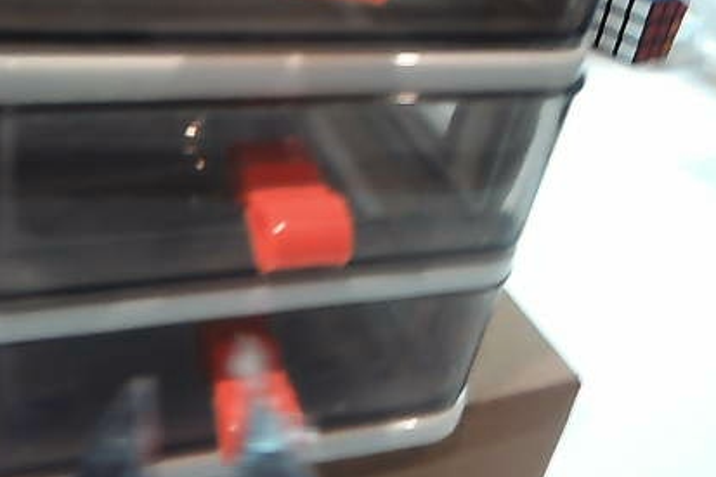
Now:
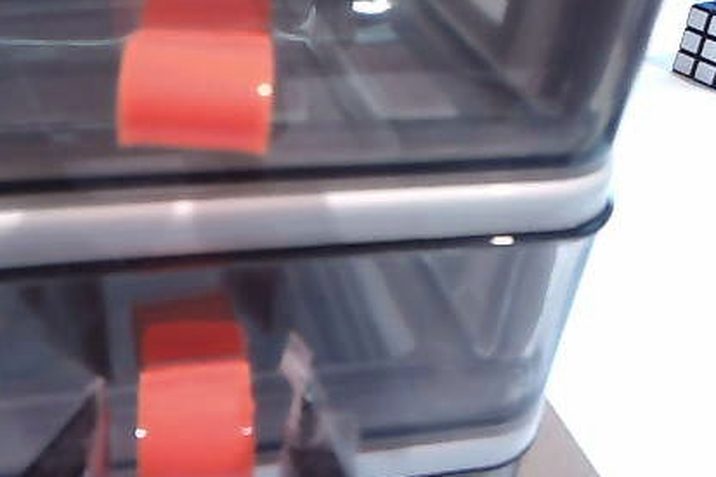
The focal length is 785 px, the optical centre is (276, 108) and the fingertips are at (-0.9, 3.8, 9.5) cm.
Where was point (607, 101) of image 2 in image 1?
[583, 0]
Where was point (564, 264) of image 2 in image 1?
[547, 119]
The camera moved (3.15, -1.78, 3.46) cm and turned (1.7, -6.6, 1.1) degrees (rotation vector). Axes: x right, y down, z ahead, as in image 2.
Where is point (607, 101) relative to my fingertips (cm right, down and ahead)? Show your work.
In image 1: (583, 0)
Lens distortion: small
Corrected for the turn = (583, 0) rotated by (-1.7, 6.6, -1.1) degrees = (689, 11)
Disparity in y = 11 - 101 = -90 px
Pixels from centre = 11 - 108 = -97 px
Depth = (focal length * move down - pixels from centre * move ahead) / disparity = (785 * (-1.78) - (-97) * 3.46) / (-90) = (-1397.3 - (-335.62)) / (-90) = -1061.68 / (-90) = 11.8 cm
Right of the camera = (x - centre x) * depth / focal length = (607 - 276) * 11.8 / 785 = 5.0 cm
Down from the camera = (y - centre y) * depth / focal length = (101 - 108) * 11.8 / 785 = -0.1 cm
Offset = (right, down, depth) - fingertips = (5.0, -0.1, 11.8) - (-0.9, 3.8, 9.5) = (5.9, -3.9, 2.3) cm
Between the fingers? no
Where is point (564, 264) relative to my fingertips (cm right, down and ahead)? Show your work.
In image 1: (547, 119)
Lens distortion: small
Corrected for the turn = (547, 119) rotated by (-1.7, 6.6, -1.1) degrees = (654, 137)
Disparity in y = 137 - 264 = -127 px
Pixels from centre = 137 - 108 = 29 px
Depth = (focal length * move down - pixels from centre * move ahead) / disparity = (785 * (-1.78) - 29 * 3.46) / (-127) = (-1397.3 - 100.34) / (-127) = -1497.64 / (-127) = 11.8 cm
Right of the camera = (x - centre x) * depth / focal length = (564 - 276) * 11.8 / 785 = 4.3 cm
Down from the camera = (y - centre y) * depth / focal length = (264 - 108) * 11.8 / 785 = 2.3 cm
Offset = (right, down, depth) - fingertips = (4.3, 2.3, 11.8) - (-0.9, 3.8, 9.5) = (5.2, -1.5, 2.3) cm
Between the fingers? no
